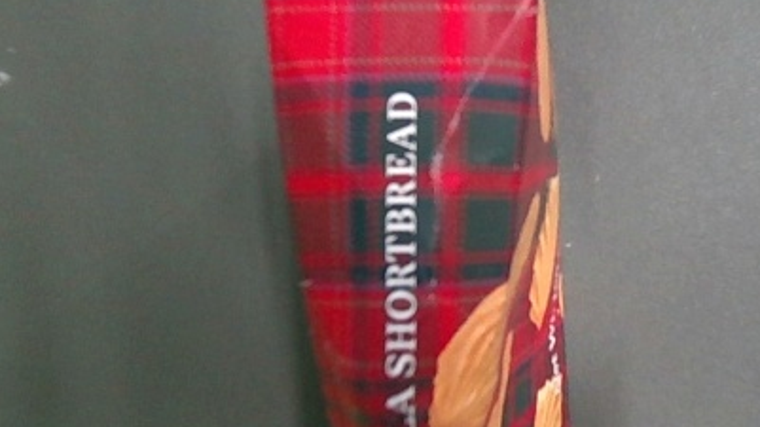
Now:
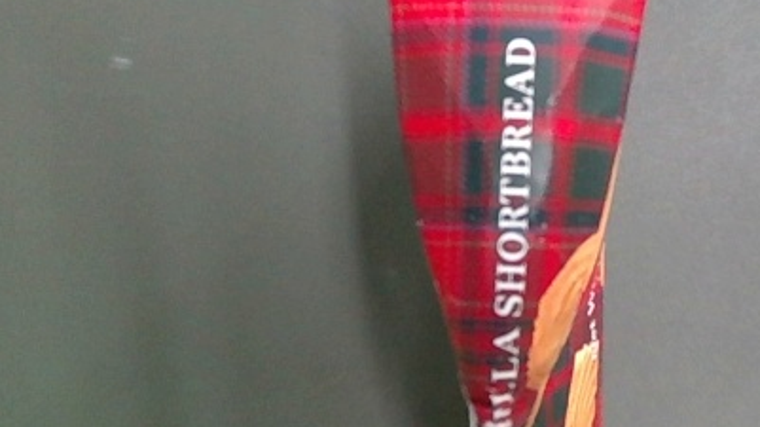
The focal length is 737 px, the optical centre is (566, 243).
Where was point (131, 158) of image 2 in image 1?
[18, 198]
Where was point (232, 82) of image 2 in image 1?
[151, 107]
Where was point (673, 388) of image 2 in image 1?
out of view
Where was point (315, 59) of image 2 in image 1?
[257, 82]
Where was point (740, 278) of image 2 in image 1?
out of view
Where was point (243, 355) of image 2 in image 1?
out of view
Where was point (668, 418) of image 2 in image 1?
out of view
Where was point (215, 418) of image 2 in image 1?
out of view
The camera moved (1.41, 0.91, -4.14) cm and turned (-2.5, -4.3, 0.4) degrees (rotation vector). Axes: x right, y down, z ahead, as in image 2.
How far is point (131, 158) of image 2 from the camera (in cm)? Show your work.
In image 1: (18, 198)
Lens distortion: small
Corrected for the turn = (18, 198) rotated by (2.5, 4.3, -0.4) degrees = (97, 172)
Parallax in x = 97 - 131 = -34 px
Pixels from centre = 97 - 566 = -469 px
Depth = (focal length * move right - pixels from centre * move ahead) / parallax = (737 * 1.41 - (-469) * (-4.14)) / (-34) = (1039.17 - 1941.66) / (-34) = -902.49 / (-34) = 26.5 cm
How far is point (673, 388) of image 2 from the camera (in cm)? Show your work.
In image 1: out of view, so can't triangulate
Estimated depth ~ 26.6 cm
